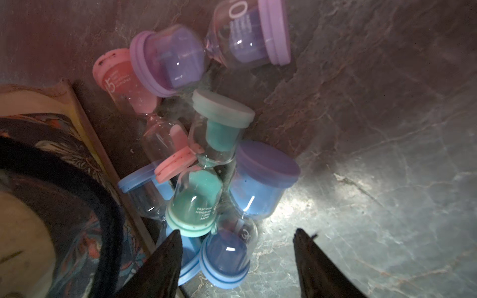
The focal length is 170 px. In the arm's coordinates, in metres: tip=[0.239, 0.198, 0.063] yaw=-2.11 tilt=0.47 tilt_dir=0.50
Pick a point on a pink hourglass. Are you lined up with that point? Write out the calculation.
Pink hourglass: pixel (121, 82)
Going straight down, the gripper lands at: (249, 219)
Offset right in the picture ≈ -0.105 m
Offset up in the picture ≈ 0.086 m
Picture right, in the arm's axes = (cos(yaw), sin(yaw)) = (cos(-2.11), sin(-2.11)) = (-0.513, -0.858)
Picture up, in the arm's axes = (-sin(yaw), cos(yaw)) = (0.858, -0.513)
Move = offset right * picture right + offset up * picture up = -0.105 * (-0.513, -0.858) + 0.086 * (0.858, -0.513) = (0.128, 0.046) m
Goal = tip + move = (0.239, 0.198) + (0.128, 0.046) = (0.367, 0.244) m
Distance to move = sqrt(0.128^2 + 0.046^2) = 0.136 m
Lined up (within 0.02 m)? 0.136 >= 0.02, so no
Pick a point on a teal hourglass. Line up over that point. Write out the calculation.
Teal hourglass: pixel (196, 206)
Going straight down, the gripper lands at: (249, 219)
Offset right in the picture ≈ -0.044 m
Offset up in the picture ≈ -0.002 m
Picture right, in the arm's axes = (cos(yaw), sin(yaw)) = (cos(-2.11), sin(-2.11)) = (-0.513, -0.858)
Picture up, in the arm's axes = (-sin(yaw), cos(yaw)) = (0.858, -0.513)
Move = offset right * picture right + offset up * picture up = -0.044 * (-0.513, -0.858) + (-0.002) * (0.858, -0.513) = (0.021, 0.039) m
Goal = tip + move = (0.239, 0.198) + (0.021, 0.039) = (0.260, 0.237) m
Distance to move = sqrt(0.021^2 + 0.039^2) = 0.044 m
Lined up to begin with (within 0.02 m)? 0.044 >= 0.02, so no
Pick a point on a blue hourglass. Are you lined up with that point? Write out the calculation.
Blue hourglass: pixel (226, 255)
Going straight down, the gripper lands at: (249, 219)
Offset right in the picture ≈ -0.018 m
Offset up in the picture ≈ -0.035 m
Picture right, in the arm's axes = (cos(yaw), sin(yaw)) = (cos(-2.11), sin(-2.11)) = (-0.513, -0.858)
Picture up, in the arm's axes = (-sin(yaw), cos(yaw)) = (0.858, -0.513)
Move = offset right * picture right + offset up * picture up = -0.018 * (-0.513, -0.858) + (-0.035) * (0.858, -0.513) = (-0.021, 0.033) m
Goal = tip + move = (0.239, 0.198) + (-0.021, 0.033) = (0.218, 0.231) m
Distance to move = sqrt((-0.021)^2 + 0.033^2) = 0.039 m
Lined up (within 0.02 m)? 0.039 >= 0.02, so no
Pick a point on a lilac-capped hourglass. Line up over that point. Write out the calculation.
Lilac-capped hourglass: pixel (260, 185)
Going straight down, the gripper lands at: (249, 219)
Offset right in the picture ≈ 0.008 m
Offset up in the picture ≈ 0.027 m
Picture right, in the arm's axes = (cos(yaw), sin(yaw)) = (cos(-2.11), sin(-2.11)) = (-0.513, -0.858)
Picture up, in the arm's axes = (-sin(yaw), cos(yaw)) = (0.858, -0.513)
Move = offset right * picture right + offset up * picture up = 0.008 * (-0.513, -0.858) + 0.027 * (0.858, -0.513) = (0.019, -0.021) m
Goal = tip + move = (0.239, 0.198) + (0.019, -0.021) = (0.258, 0.177) m
Distance to move = sqrt(0.019^2 + (-0.021)^2) = 0.028 m
Lined up to begin with (within 0.02 m)? 0.028 >= 0.02, so no
